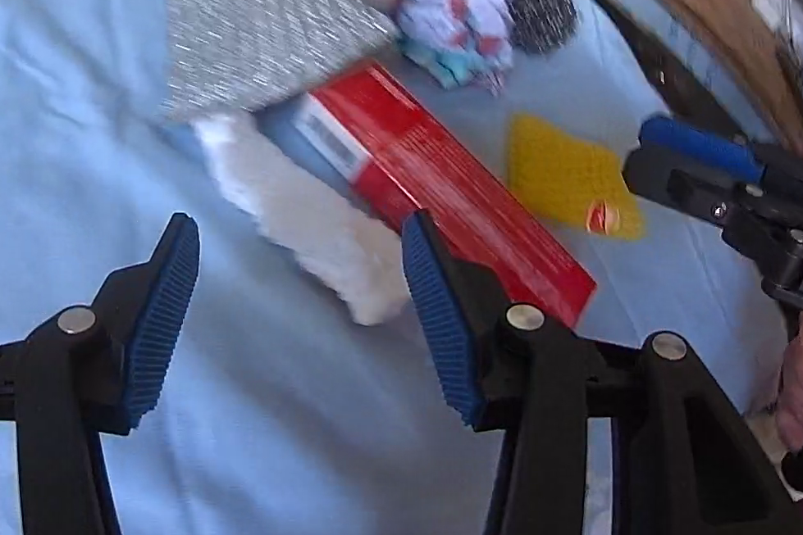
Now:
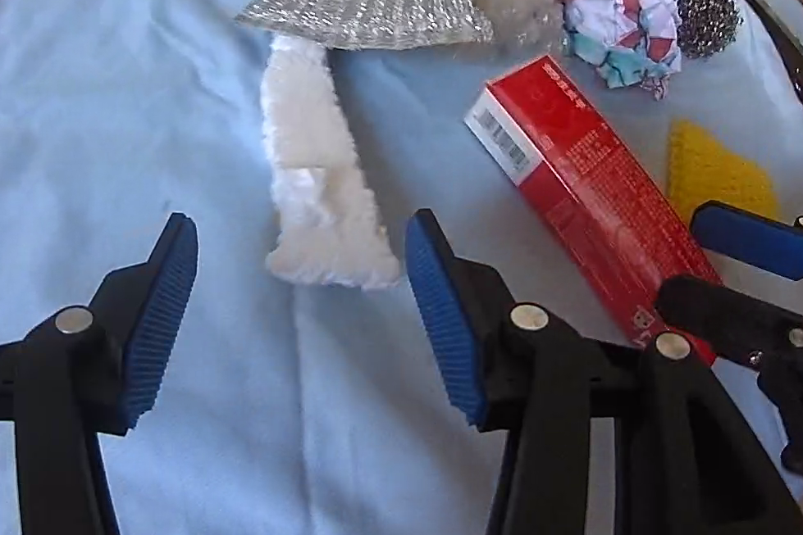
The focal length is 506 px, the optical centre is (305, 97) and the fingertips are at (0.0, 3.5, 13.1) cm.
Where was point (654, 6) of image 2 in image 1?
[482, 8]
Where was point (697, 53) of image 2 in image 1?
[536, 50]
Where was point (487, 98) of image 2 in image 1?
[312, 104]
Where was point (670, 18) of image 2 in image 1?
[499, 18]
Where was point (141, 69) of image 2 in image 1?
out of view
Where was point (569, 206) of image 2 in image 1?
[402, 200]
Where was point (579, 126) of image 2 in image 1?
[407, 123]
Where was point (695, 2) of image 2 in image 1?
[531, 2]
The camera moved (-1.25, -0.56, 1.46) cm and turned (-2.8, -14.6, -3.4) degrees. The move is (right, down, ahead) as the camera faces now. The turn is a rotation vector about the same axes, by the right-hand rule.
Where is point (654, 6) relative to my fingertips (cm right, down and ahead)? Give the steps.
In image 1: (482, 8)
Lens distortion: too large to triangulate
Depth ≈ 17.7 cm
Right of the camera ≈ 15.0 cm
Down from the camera ≈ -3.9 cm
From the fingertips = (right, down, depth) - fingertips = (15.0, -3.9, 17.7) - (0.0, 3.5, 13.1) = (15.0, -7.4, 4.6) cm
Would the fingertips close on that exact spot? no
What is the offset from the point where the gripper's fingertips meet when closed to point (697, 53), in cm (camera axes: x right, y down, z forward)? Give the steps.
In image 1: (536, 50)
Lens distortion: too large to triangulate
Depth ≈ 22.4 cm
Right of the camera ≈ 22.4 cm
Down from the camera ≈ -2.5 cm
From the fingertips = (right, down, depth) - fingertips = (22.4, -2.5, 22.4) - (0.0, 3.5, 13.1) = (22.4, -6.0, 9.3) cm
Would the fingertips close on that exact spot? no
